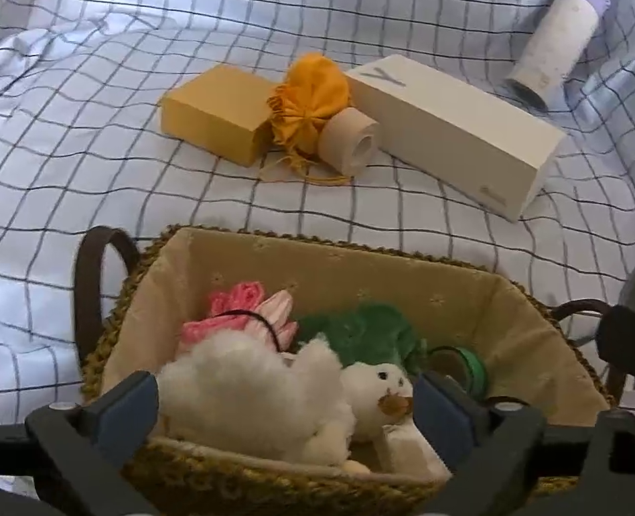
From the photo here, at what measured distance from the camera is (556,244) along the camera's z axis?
35.6 centimetres

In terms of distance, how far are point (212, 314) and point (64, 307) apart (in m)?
0.104

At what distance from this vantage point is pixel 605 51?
1.693ft

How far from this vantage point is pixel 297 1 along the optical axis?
1.853ft

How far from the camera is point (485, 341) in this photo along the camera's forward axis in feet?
1.031

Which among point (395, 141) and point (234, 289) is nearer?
point (234, 289)

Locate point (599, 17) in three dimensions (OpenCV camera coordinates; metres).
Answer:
(0.348, -0.293, 0.488)

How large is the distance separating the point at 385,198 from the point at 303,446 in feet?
0.666

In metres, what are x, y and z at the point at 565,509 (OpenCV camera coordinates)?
(0.036, 0.036, 0.059)

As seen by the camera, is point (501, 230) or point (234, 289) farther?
point (501, 230)

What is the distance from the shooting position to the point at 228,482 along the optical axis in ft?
0.461

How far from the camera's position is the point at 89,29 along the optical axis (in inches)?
19.37

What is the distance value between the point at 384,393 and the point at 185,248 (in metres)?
0.139

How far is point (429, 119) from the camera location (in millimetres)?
367

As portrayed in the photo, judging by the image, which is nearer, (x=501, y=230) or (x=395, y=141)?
(x=501, y=230)

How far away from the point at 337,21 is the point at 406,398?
0.498 meters

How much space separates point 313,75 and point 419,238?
0.142 metres

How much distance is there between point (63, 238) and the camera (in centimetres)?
29.7

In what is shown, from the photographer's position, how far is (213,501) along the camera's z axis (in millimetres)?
147

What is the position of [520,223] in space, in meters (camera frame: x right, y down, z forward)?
(0.158, -0.027, 0.364)

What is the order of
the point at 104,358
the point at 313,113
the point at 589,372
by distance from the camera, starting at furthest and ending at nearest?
the point at 313,113, the point at 589,372, the point at 104,358

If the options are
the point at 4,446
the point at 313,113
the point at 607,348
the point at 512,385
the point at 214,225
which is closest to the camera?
the point at 4,446

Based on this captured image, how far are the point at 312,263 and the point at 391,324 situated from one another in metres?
0.061
